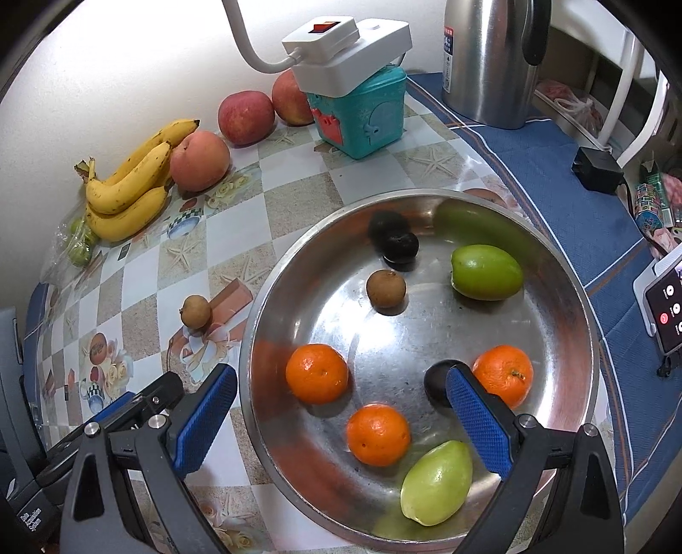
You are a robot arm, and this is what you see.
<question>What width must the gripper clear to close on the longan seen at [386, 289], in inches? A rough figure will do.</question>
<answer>About 1 in.</answer>
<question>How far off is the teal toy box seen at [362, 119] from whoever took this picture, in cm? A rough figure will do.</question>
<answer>About 19 cm.</answer>
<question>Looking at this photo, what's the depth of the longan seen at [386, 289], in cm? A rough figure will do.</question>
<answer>About 16 cm.</answer>
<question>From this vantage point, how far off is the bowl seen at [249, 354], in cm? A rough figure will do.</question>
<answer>About 15 cm.</answer>
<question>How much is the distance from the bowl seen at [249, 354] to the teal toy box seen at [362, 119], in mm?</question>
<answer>About 201 mm.</answer>
